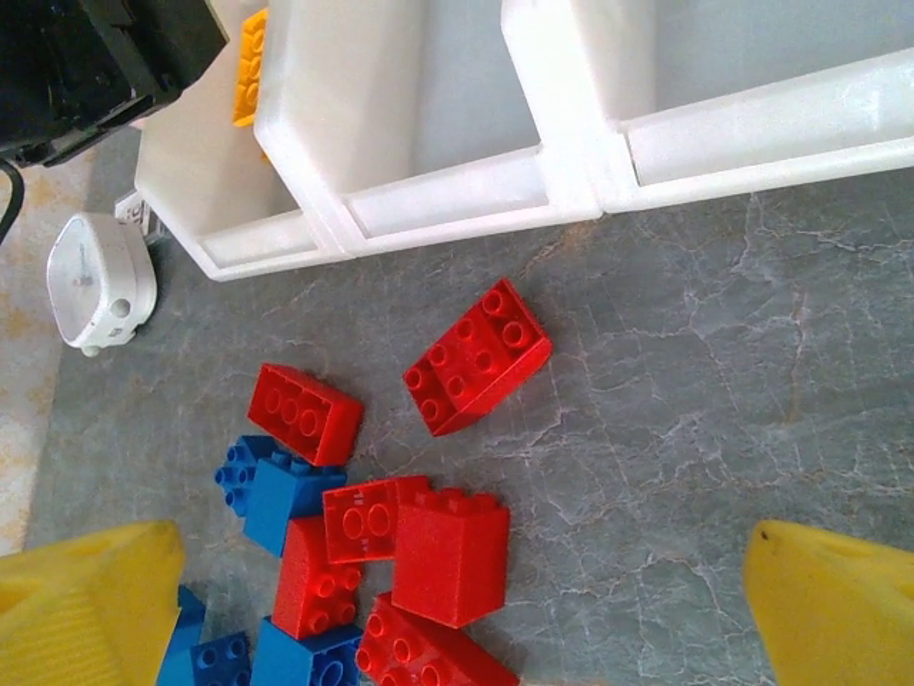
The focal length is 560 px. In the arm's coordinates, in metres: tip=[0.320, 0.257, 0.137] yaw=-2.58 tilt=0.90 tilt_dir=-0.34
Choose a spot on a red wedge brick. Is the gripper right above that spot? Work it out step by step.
Red wedge brick: pixel (479, 359)
Where the gripper would land: (684, 503)
Error right in the picture ≈ -0.065 m
Error up in the picture ≈ 0.052 m
Picture right, in the arm's axes = (cos(yaw), sin(yaw)) = (cos(-2.58), sin(-2.58)) = (-0.846, -0.533)
Picture up, in the arm's axes = (-sin(yaw), cos(yaw)) = (0.533, -0.846)
Move = error right × picture right + error up × picture up = -0.065 × (-0.846, -0.533) + 0.052 × (0.533, -0.846) = (0.083, -0.009) m
Goal = tip + move = (0.320, 0.257) + (0.083, -0.009) = (0.403, 0.248) m
Length of the move = √(0.083² + (-0.009)²) = 0.083 m
Lined up (within 0.02 m)? 0.083 ≥ 0.02, so no
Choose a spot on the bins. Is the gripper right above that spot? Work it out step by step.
Bins: pixel (444, 207)
Where the gripper would land: (684, 503)
Error right in the picture ≈ -0.069 m
Error up in the picture ≈ 0.110 m
Picture right, in the arm's axes = (cos(yaw), sin(yaw)) = (cos(-2.58), sin(-2.58)) = (-0.846, -0.533)
Picture up, in the arm's axes = (-sin(yaw), cos(yaw)) = (0.533, -0.846)
Move = error right × picture right + error up × picture up = -0.069 × (-0.846, -0.533) + 0.110 × (0.533, -0.846) = (0.117, -0.056) m
Goal = tip + move = (0.320, 0.257) + (0.117, -0.056) = (0.437, 0.201) m
Length of the move = √(0.117² + (-0.056)²) = 0.130 m
Lined up (within 0.02 m)? 0.130 ≥ 0.02, so no
